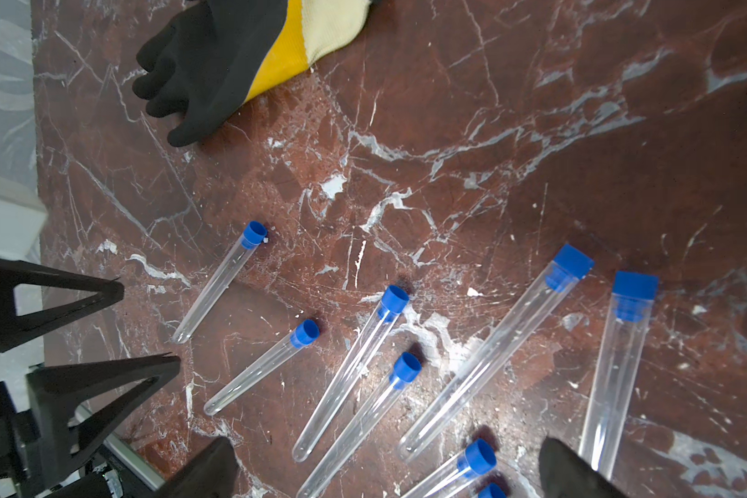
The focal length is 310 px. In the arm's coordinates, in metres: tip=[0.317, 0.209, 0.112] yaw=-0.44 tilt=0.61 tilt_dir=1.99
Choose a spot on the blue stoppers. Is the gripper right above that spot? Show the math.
Blue stoppers: at (395, 299)
Going straight down, the gripper lands at: (466, 351)
Gap right in the picture ≈ -0.041 m
Gap up in the picture ≈ 0.029 m
Picture right, in the arm's axes = (cos(yaw), sin(yaw)) = (cos(-0.44), sin(-0.44)) = (0.905, -0.426)
Picture up, in the arm's axes = (-sin(yaw), cos(yaw)) = (0.426, 0.905)
Move = gap right × picture right + gap up × picture up = -0.041 × (0.905, -0.426) + 0.029 × (0.426, 0.905) = (-0.025, 0.044) m
New position = tip + move = (0.317, 0.209) + (-0.025, 0.044) = (0.292, 0.253) m
Length of the move = √((-0.025)² + 0.044²) = 0.051 m
Lined up (within 0.02 m)? 0.051 ≥ 0.02, so no
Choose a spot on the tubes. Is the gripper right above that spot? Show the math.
Tubes: at (348, 378)
Going straight down, the gripper lands at: (466, 351)
Gap right in the picture ≈ -0.084 m
Gap up in the picture ≈ -0.031 m
Picture right, in the arm's axes = (cos(yaw), sin(yaw)) = (cos(-0.44), sin(-0.44)) = (0.905, -0.426)
Picture up, in the arm's axes = (-sin(yaw), cos(yaw)) = (0.426, 0.905)
Move = gap right × picture right + gap up × picture up = -0.084 × (0.905, -0.426) + (-0.031) × (0.426, 0.905) = (-0.089, 0.008) m
New position = tip + move = (0.317, 0.209) + (-0.089, 0.008) = (0.228, 0.217) m
Length of the move = √((-0.089)² + 0.008²) = 0.089 m
Lined up (within 0.02 m)? 0.089 ≥ 0.02, so no
